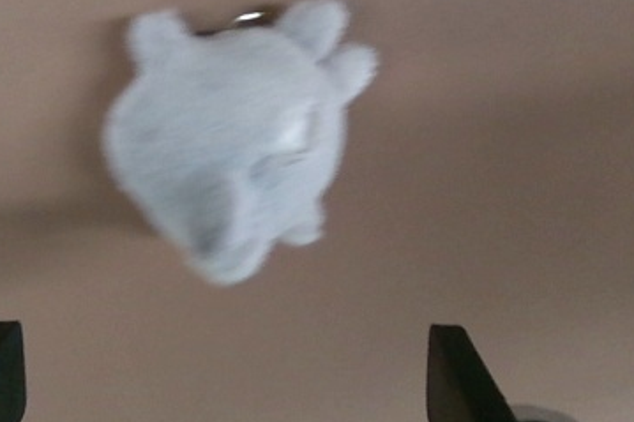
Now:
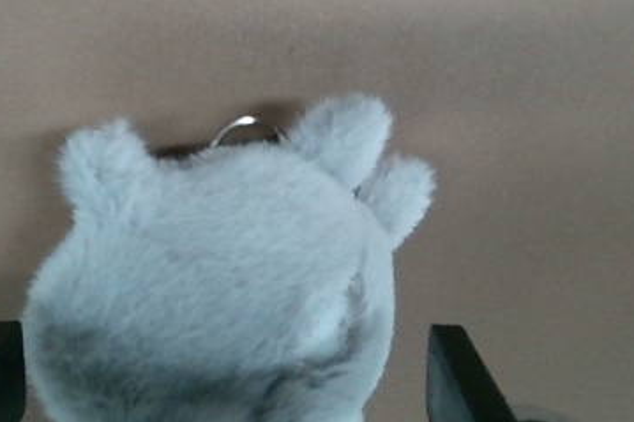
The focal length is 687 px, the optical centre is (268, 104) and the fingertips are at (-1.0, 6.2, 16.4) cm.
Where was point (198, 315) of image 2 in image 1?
[218, 120]
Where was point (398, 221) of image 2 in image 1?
[347, 84]
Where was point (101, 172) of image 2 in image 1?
[157, 39]
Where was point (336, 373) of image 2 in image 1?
[299, 159]
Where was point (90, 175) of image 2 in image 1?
[150, 42]
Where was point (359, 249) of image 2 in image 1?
[317, 93]
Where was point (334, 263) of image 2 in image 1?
[302, 95]
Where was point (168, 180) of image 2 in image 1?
[199, 46]
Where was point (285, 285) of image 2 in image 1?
[271, 105]
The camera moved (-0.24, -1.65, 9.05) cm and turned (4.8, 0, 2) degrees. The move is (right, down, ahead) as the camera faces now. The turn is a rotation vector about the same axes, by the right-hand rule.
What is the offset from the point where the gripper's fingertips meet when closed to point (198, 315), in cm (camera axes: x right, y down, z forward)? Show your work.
Same point in image 1: (218, 120)
Lens distortion: small
With the camera's turn undone = (218, 120) rotated by (-4.8, 0, -2) degrees = (219, 180)
Disparity in y = 180 − 315 = -135 px
Pixels from centre = 180 − 104 = 76 px
Depth = (focal length × move down − pixels from centre × move ahead) ÷ disparity = (687 × (-1.65) − 76 × 9.05) ÷ (-135) = (-1133.55 − 687.8) ÷ (-135) = -1821.35 ÷ (-135) = 13.5 cm
Right of the camera = (x − centre x) × depth ÷ focal length = (198 − 268) × 13.5 ÷ 687 = -1.4 cm
Down from the camera = (y − centre y) × depth ÷ focal length = (315 − 104) × 13.5 ÷ 687 = 4.1 cm
Offset = (right, down, depth) − fingertips = (-1.4, 4.1, 13.5) − (-1.0, 6.2, 16.4) = (-0.4, -2.1, -2.9) cm
If I closed now, would that point be between the fingertips? no
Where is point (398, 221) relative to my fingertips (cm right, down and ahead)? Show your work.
Same point in image 1: (347, 84)
Lens distortion: small
With the camera's turn undone = (347, 84) rotated by (-4.8, 0, -2) degrees = (347, 139)
Disparity in y = 139 − 221 = -82 px
Pixels from centre = 139 − 104 = 35 px
Depth = (focal length × move down − pixels from centre × move ahead) ÷ disparity = (687 × (-1.65) − 35 × 9.05) ÷ (-82) = (-1133.55 − 316.75) ÷ (-82) = -1450.3 ÷ (-82) = 17.7 cm
Right of the camera = (x − centre x) × depth ÷ focal length = (398 − 268) × 17.7 ÷ 687 = 3.3 cm
Down from the camera = (y − centre y) × depth ÷ focal length = (221 − 104) × 17.7 ÷ 687 = 3.0 cm
Offset = (right, down, depth) − fingertips = (3.3, 3.0, 17.7) − (-1.0, 6.2, 16.4) = (4.3, -3.2, 1.3) cm
If I closed now, would that point be between the fingertips? no
